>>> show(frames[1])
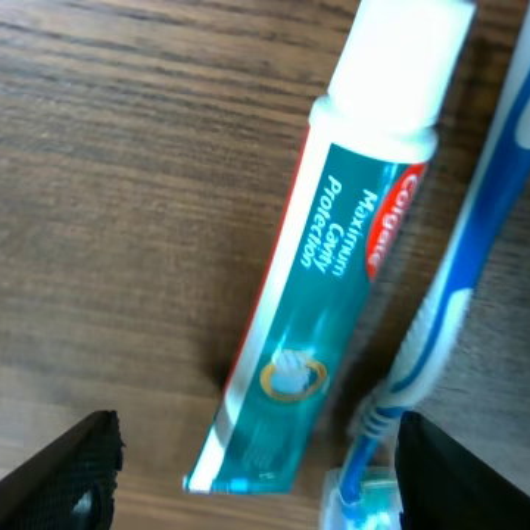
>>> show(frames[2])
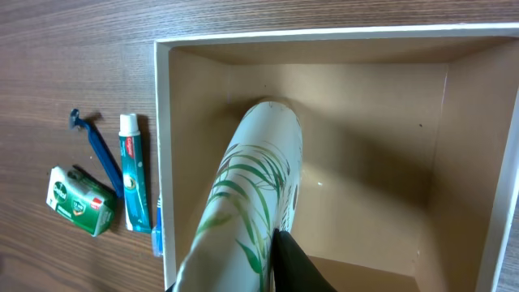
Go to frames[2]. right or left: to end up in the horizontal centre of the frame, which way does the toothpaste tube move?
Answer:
right
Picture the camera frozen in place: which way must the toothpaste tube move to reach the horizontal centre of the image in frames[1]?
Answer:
left
